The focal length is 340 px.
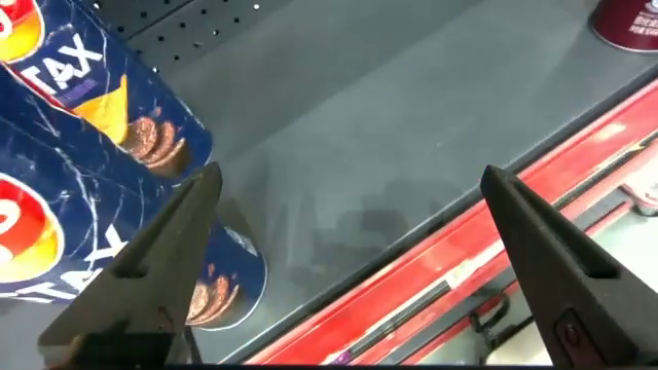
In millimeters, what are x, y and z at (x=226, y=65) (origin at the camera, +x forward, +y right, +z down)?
(342, -100, -127)

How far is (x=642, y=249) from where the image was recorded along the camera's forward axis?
3.269ft

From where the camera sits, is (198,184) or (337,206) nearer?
(198,184)

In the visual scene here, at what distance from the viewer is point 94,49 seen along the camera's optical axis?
18.9 cm

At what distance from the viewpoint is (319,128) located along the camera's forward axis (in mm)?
276

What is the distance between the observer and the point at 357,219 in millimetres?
232

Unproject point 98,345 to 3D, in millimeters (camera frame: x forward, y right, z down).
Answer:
(62, -42, 28)

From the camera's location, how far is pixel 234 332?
216 millimetres

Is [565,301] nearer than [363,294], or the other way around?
[565,301]

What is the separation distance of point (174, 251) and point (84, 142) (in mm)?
61

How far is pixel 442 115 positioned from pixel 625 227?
1138mm

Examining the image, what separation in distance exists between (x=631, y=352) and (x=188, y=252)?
10.3cm

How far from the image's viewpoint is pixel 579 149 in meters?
0.22

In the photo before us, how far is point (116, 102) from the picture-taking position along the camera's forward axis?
209mm

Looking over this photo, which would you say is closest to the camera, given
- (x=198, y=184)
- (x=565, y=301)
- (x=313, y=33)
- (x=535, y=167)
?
(x=565, y=301)

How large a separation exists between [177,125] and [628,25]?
327mm

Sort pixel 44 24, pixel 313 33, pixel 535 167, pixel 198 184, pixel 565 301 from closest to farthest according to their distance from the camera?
pixel 565 301
pixel 198 184
pixel 44 24
pixel 535 167
pixel 313 33

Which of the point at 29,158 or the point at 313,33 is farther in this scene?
the point at 313,33

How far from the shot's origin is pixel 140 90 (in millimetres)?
220

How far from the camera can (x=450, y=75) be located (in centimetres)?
27.0

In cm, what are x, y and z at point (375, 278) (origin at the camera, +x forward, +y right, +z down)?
(21.1, 3.1, 5.4)

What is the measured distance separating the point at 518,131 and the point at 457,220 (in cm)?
8.0

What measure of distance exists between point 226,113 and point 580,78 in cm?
28.2
